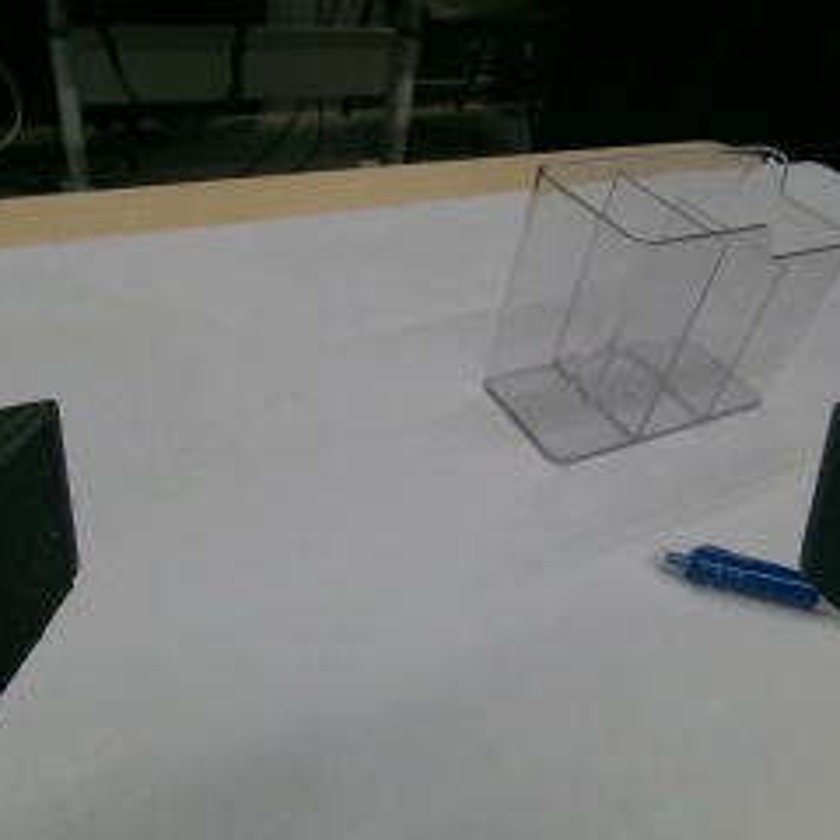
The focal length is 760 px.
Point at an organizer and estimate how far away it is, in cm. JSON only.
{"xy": [652, 316], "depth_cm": 26.7}
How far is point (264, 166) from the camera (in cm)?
193.5
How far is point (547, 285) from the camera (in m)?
0.29
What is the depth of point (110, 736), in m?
0.20
